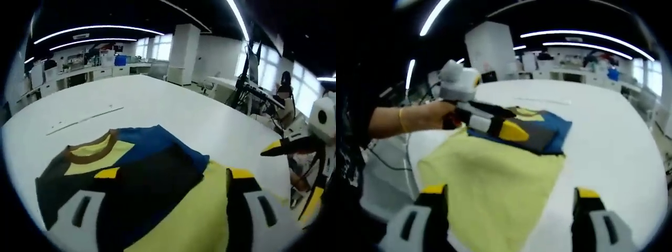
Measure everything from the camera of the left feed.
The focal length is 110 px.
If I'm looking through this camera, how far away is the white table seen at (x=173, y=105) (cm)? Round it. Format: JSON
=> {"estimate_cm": 42}
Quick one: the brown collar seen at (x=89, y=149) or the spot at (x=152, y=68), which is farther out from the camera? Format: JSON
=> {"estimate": "spot at (x=152, y=68)"}
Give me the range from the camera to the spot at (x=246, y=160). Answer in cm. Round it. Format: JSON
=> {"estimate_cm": 21}
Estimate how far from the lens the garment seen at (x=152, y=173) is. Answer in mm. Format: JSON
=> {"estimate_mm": 163}
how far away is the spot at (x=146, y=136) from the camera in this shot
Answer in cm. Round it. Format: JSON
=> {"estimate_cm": 24}
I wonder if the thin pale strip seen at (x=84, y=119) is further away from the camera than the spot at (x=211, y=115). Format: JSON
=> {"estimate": false}
